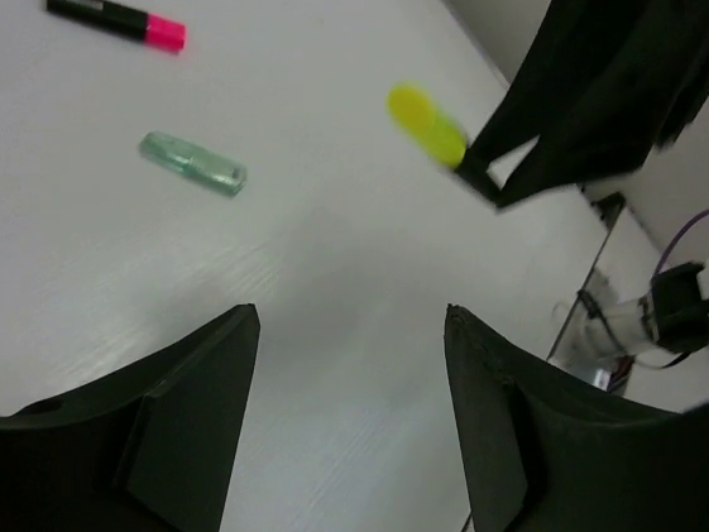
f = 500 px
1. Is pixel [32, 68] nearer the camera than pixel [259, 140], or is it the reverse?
pixel [32, 68]
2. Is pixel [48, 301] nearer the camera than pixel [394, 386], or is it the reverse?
pixel [48, 301]
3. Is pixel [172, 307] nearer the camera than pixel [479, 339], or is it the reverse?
pixel [479, 339]
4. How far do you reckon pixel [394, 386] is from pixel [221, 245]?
roughly 19.7 cm
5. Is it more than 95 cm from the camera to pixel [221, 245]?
no
